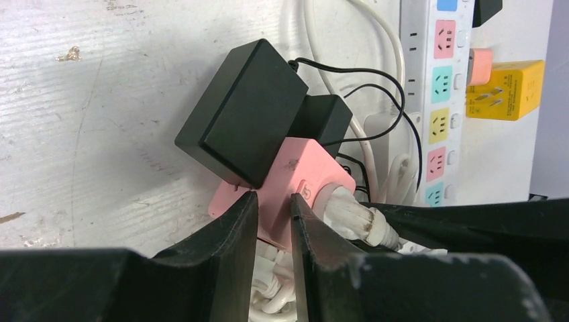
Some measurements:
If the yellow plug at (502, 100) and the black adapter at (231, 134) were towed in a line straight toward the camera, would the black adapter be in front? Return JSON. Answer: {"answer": "yes"}
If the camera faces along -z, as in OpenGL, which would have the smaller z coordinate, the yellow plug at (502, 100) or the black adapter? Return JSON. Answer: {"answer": "the yellow plug"}
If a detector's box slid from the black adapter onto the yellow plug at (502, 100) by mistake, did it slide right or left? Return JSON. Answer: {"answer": "right"}
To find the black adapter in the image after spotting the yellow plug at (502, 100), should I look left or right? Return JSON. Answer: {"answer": "left"}
